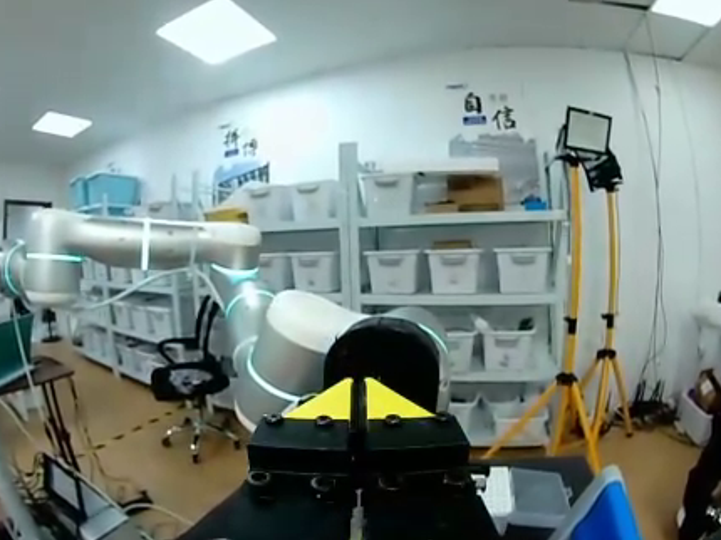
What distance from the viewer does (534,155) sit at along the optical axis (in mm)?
2030

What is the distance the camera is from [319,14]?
5.729ft

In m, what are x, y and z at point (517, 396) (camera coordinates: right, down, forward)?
(0.961, 0.789, 1.933)

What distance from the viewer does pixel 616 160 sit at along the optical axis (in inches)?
55.35

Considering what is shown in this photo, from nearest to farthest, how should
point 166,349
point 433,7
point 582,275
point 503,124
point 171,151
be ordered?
1. point 433,7
2. point 582,275
3. point 503,124
4. point 166,349
5. point 171,151

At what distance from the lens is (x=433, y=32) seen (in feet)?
6.43

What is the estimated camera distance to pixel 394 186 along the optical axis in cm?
183.5

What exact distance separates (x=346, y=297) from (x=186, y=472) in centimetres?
139.5

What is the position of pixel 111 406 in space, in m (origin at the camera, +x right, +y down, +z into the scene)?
(-2.026, 1.145, 2.211)

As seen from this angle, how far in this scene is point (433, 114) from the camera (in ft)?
7.33

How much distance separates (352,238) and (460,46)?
5.346ft

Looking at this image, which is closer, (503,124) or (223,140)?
(503,124)

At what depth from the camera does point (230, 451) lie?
6.101ft

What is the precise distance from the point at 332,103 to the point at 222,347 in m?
1.96

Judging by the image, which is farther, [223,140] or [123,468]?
[223,140]

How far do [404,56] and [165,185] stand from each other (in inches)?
99.77

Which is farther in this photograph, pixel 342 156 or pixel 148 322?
pixel 148 322

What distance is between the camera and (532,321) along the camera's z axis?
1.77 meters

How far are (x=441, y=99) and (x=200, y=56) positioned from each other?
5.752ft

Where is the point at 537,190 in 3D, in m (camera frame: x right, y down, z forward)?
(1.140, -0.502, 2.037)

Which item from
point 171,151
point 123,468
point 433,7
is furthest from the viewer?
point 171,151

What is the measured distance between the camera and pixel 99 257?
537 mm

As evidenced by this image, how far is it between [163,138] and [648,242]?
4.35 metres
